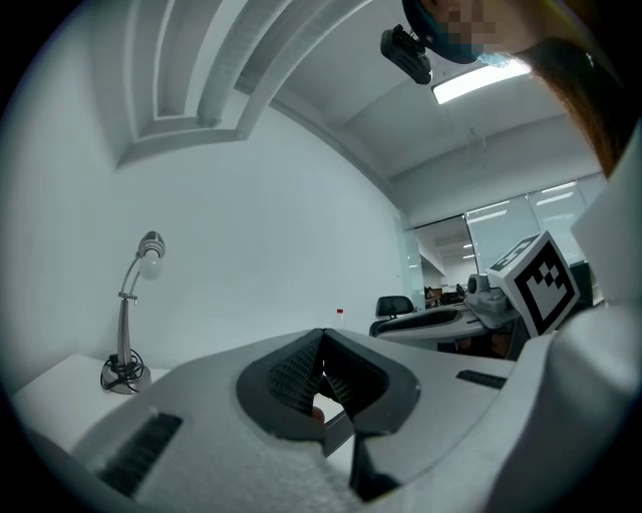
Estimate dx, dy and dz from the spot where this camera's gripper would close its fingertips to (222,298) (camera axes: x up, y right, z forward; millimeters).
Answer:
(-114, -400, 409)

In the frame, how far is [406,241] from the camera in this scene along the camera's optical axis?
2135 mm

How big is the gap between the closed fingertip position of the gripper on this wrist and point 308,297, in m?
0.709

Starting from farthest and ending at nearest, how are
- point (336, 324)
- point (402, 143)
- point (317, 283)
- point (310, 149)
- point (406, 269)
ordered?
point (402, 143) → point (406, 269) → point (310, 149) → point (317, 283) → point (336, 324)

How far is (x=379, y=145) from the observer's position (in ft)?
7.197

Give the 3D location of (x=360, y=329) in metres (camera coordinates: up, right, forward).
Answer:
(-0.545, 0.283, 1.036)

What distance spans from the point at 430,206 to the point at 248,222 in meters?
2.891

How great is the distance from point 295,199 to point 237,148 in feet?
1.474

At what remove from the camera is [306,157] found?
40.68 inches

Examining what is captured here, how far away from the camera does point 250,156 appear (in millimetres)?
718

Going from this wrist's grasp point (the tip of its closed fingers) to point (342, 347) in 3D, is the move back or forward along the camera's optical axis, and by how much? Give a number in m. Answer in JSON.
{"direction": "back", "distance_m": 0.032}

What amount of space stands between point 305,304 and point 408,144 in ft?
9.880

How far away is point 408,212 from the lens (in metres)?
2.575

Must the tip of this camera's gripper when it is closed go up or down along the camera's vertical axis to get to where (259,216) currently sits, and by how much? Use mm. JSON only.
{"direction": "up", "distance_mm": 244}

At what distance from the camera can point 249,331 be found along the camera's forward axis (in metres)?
0.556

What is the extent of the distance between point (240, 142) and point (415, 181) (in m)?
3.002

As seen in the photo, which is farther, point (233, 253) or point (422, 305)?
point (422, 305)

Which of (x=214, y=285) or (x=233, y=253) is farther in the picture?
(x=233, y=253)

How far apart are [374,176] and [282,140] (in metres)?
1.910

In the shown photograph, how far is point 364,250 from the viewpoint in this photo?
4.203 ft

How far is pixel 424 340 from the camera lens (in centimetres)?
10.1

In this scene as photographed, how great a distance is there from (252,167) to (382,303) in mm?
1415

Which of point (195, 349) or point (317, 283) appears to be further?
point (317, 283)

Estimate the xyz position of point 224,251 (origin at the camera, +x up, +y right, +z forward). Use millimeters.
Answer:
(15, -404, 560)

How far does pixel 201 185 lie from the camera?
0.528 meters

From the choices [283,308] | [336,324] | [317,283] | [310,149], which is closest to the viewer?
[283,308]

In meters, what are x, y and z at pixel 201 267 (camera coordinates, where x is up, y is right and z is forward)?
(-0.044, -0.464, 0.490)
